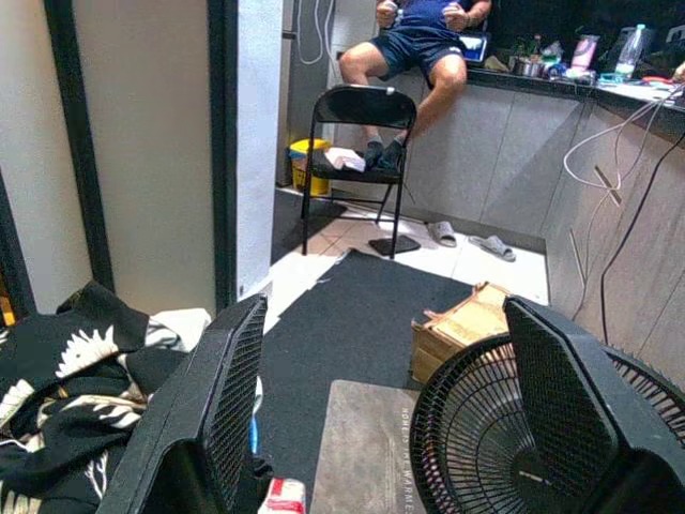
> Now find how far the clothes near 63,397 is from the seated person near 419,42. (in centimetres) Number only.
188.8
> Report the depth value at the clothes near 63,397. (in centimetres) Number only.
33.7
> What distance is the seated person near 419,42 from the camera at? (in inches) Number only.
72.3
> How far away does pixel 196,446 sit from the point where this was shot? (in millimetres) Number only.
67
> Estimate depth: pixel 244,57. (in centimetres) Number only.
102.4
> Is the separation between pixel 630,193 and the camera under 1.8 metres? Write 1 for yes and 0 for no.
1
